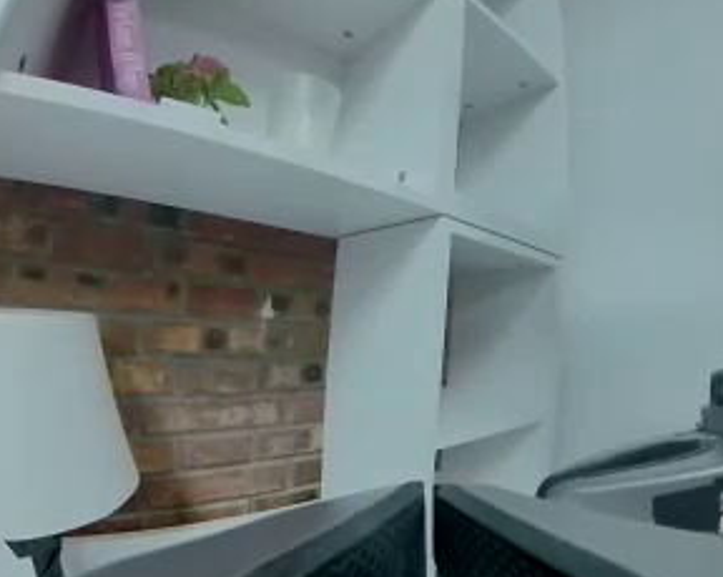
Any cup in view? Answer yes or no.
Yes

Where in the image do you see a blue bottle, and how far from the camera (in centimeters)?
I don't see any blue bottle in this image.

